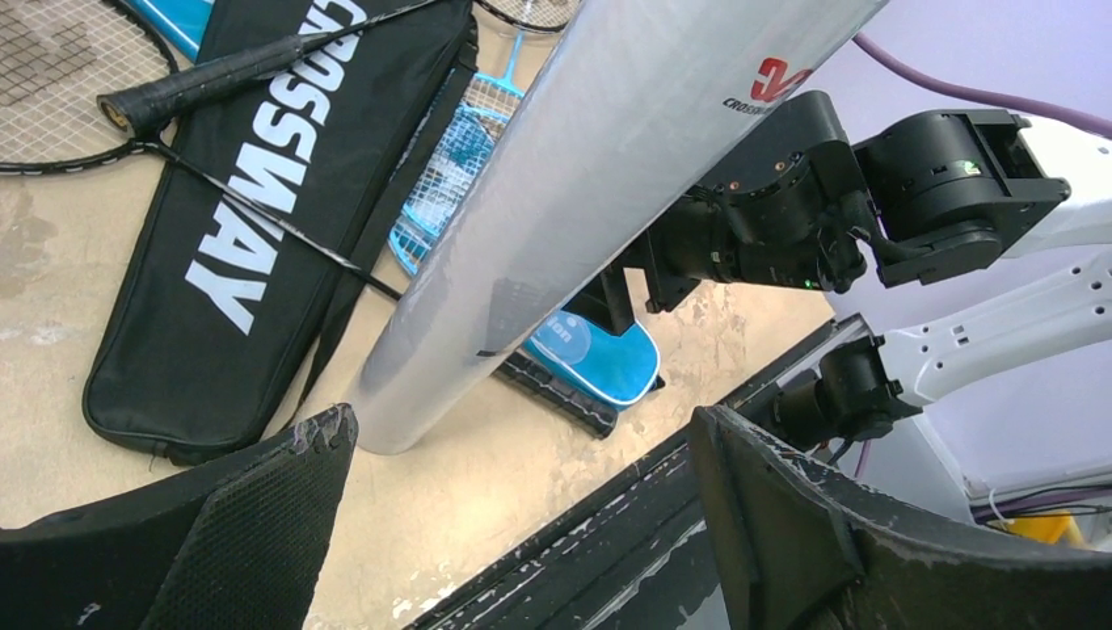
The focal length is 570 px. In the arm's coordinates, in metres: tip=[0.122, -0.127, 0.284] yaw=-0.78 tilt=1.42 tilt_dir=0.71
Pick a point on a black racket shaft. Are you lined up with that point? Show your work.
Black racket shaft: at (140, 108)
Going straight down, the gripper lands at: (332, 564)
Gap right in the picture ≈ -0.192 m
Gap up in the picture ≈ 0.267 m
Picture right, in the arm's axes = (cos(yaw), sin(yaw)) = (cos(-0.78), sin(-0.78)) = (0.711, -0.703)
Picture up, in the arm's axes = (-sin(yaw), cos(yaw)) = (0.703, 0.711)
Move = gap right × picture right + gap up × picture up = -0.192 × (0.711, -0.703) + 0.267 × (0.703, 0.711) = (0.051, 0.325) m
Goal = tip + move = (0.122, -0.127) + (0.051, 0.325) = (0.173, 0.198) m
Length of the move = √(0.051² + 0.325²) = 0.329 m
Lined up (within 0.02 m)? 0.329 ≥ 0.02, so no
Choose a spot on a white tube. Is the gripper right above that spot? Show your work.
White tube: at (658, 84)
Going straight down, the gripper lands at: (332, 564)
Gap right in the picture ≈ 0.002 m
Gap up in the picture ≈ 0.070 m
Picture right, in the arm's axes = (cos(yaw), sin(yaw)) = (cos(-0.78), sin(-0.78)) = (0.711, -0.703)
Picture up, in the arm's axes = (-sin(yaw), cos(yaw)) = (0.703, 0.711)
Move = gap right × picture right + gap up × picture up = 0.002 × (0.711, -0.703) + 0.070 × (0.703, 0.711) = (0.051, 0.048) m
Goal = tip + move = (0.122, -0.127) + (0.051, 0.048) = (0.173, -0.079) m
Length of the move = √(0.051² + 0.048²) = 0.070 m
Lined up (within 0.02 m)? 0.070 ≥ 0.02, so no
